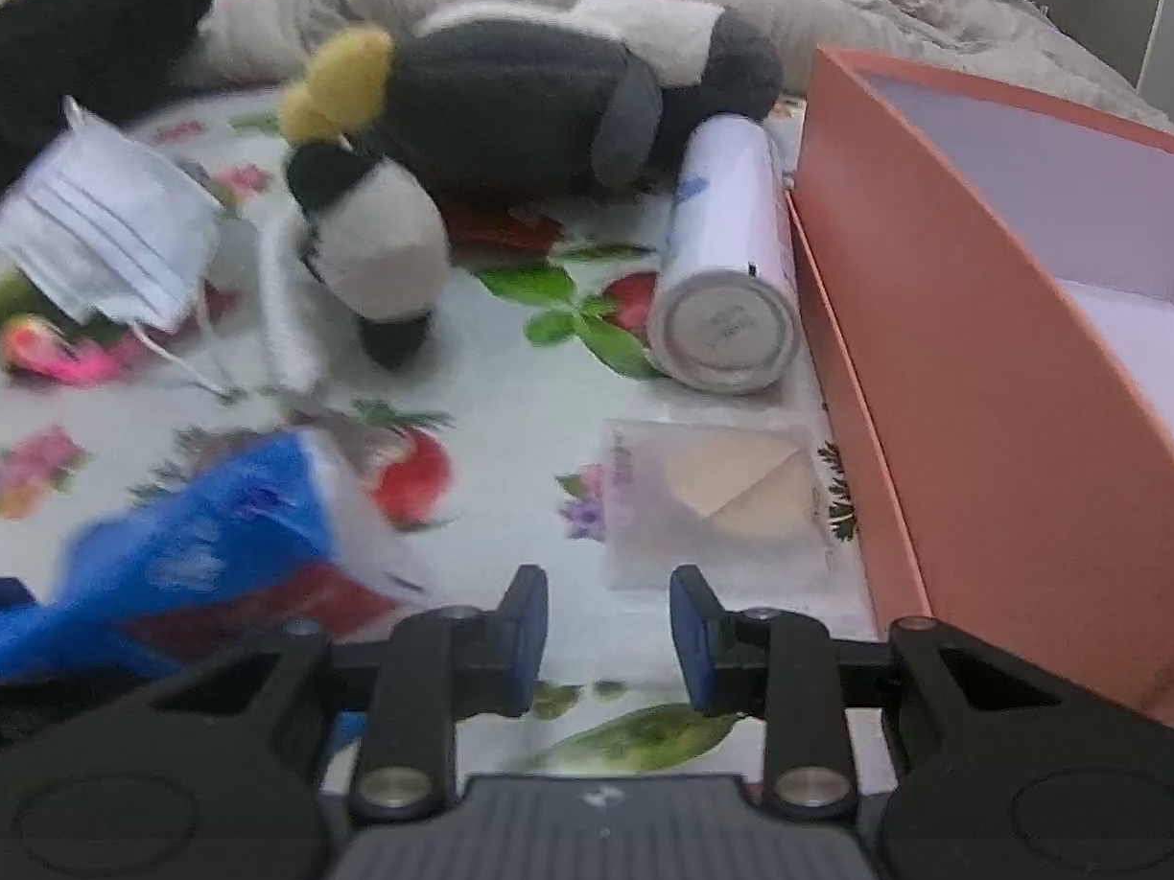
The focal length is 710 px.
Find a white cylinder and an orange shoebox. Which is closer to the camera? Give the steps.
White cylinder: pixel (725, 296), depth ≈ 26.4 cm
Orange shoebox: pixel (1087, 357), depth ≈ 11.1 cm
Depths: 11.1 < 26.4
Closer to the camera: orange shoebox
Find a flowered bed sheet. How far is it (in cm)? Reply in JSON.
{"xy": [11, 487], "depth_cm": 21.7}
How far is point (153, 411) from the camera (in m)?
0.259
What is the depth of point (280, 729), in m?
0.069
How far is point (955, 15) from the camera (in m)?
0.748
